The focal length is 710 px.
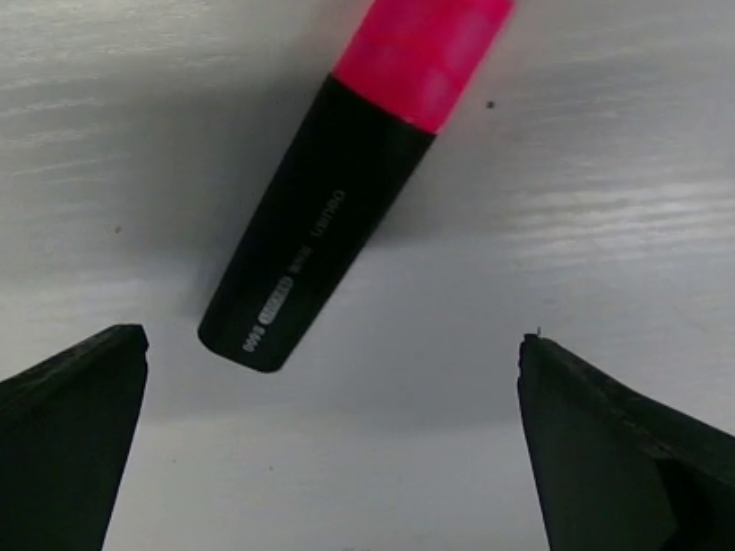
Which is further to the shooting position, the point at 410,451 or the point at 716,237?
the point at 410,451

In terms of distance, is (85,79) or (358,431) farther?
(358,431)

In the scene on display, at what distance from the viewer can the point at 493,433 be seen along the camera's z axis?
0.207m

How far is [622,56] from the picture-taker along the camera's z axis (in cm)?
16.3

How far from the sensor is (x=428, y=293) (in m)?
0.184

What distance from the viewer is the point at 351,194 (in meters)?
0.155

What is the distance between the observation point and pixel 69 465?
11.1cm

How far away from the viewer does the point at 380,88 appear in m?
0.145

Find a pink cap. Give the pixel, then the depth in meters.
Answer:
(425, 33), 0.142 meters

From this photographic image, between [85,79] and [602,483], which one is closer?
[602,483]

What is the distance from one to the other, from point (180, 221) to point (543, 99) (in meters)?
0.091

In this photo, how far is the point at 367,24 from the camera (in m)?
0.144

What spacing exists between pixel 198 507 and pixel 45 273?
0.273 feet

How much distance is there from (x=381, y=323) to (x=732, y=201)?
96mm

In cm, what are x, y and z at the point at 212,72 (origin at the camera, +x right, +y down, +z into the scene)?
(-3.4, -4.5, 15.4)

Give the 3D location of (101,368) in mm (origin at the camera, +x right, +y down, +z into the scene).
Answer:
(-47, 17, 125)

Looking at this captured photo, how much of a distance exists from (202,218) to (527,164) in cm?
8.0

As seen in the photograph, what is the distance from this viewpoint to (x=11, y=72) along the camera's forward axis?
0.490 feet
